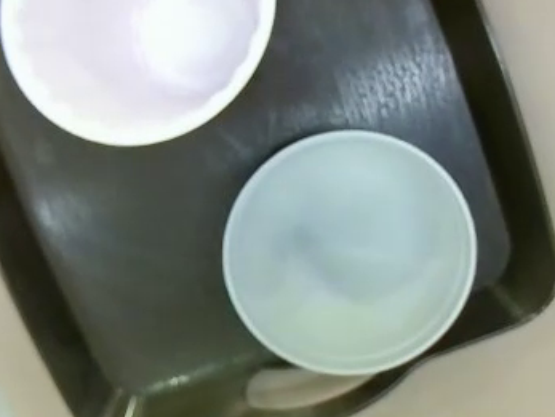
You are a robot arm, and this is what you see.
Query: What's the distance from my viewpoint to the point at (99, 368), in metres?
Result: That's 0.329 m.
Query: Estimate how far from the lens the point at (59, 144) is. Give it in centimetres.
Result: The depth is 30.4 cm.
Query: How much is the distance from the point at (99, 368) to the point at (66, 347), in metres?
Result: About 0.026 m.
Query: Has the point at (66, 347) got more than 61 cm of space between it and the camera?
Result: No.
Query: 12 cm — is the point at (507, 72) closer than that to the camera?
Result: No.
